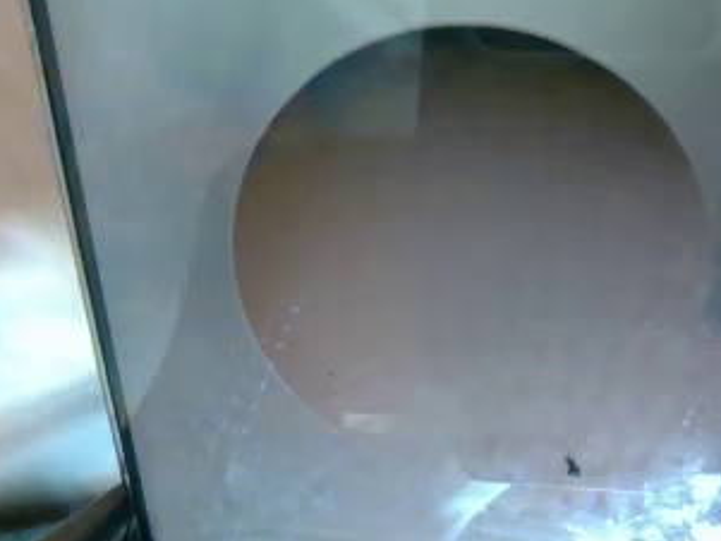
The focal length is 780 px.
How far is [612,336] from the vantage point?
2.98 inches

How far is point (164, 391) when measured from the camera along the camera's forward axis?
87 millimetres

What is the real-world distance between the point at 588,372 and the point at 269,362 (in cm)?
3.3

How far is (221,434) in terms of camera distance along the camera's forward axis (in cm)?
8.7

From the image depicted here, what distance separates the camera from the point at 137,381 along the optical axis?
0.087m

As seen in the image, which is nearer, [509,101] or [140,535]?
[509,101]

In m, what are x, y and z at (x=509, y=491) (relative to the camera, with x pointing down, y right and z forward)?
(0.024, 0.016, 0.084)

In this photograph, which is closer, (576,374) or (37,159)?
(576,374)

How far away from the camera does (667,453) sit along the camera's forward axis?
0.258 feet

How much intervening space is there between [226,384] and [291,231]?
0.73 inches

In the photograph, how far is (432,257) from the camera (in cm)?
7.6

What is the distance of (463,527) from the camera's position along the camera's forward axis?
8.6 cm

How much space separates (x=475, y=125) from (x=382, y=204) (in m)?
0.012

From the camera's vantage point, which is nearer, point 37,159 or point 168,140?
point 168,140

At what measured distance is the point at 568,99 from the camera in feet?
0.225

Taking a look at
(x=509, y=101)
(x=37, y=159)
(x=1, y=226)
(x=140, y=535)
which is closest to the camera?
(x=509, y=101)

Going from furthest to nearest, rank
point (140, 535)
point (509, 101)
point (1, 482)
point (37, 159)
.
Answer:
1. point (1, 482)
2. point (37, 159)
3. point (140, 535)
4. point (509, 101)

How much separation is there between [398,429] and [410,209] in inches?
0.95

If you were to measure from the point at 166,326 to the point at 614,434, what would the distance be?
4.8 cm

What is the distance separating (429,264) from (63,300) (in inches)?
15.15

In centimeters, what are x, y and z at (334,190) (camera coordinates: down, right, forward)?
(-0.8, -0.2, 7.6)

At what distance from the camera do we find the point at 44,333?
443 mm

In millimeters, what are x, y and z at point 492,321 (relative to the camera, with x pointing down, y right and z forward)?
(5, 13, 77)
